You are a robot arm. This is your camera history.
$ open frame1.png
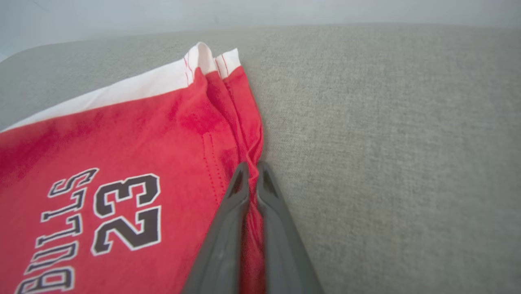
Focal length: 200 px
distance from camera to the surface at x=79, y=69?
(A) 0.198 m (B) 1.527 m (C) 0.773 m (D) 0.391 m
(A)

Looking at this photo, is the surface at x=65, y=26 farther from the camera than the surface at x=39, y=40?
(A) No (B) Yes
(A)

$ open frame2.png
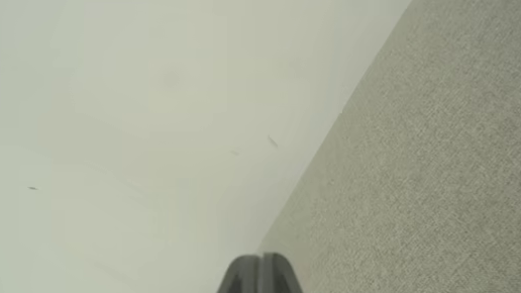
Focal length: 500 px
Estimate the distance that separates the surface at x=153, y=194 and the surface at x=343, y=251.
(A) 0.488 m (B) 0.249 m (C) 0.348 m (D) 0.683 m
(C)

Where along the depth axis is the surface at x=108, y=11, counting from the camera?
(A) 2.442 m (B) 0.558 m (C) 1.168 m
(B)

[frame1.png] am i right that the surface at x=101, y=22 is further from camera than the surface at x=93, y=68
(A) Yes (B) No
(A)

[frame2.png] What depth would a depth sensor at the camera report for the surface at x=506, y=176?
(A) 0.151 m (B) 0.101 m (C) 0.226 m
(C)

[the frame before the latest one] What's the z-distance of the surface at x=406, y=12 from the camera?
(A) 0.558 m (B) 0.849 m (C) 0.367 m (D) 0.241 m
(D)

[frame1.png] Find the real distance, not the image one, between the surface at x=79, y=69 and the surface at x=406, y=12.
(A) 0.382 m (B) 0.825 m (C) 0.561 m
(A)

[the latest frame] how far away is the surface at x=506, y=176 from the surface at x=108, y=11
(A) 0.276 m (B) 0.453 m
(B)

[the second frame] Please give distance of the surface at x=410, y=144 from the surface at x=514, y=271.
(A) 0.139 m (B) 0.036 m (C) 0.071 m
(A)

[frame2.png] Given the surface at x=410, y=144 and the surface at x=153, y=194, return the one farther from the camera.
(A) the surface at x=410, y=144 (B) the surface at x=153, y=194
(B)

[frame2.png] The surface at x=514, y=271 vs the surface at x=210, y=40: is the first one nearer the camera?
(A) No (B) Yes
(B)

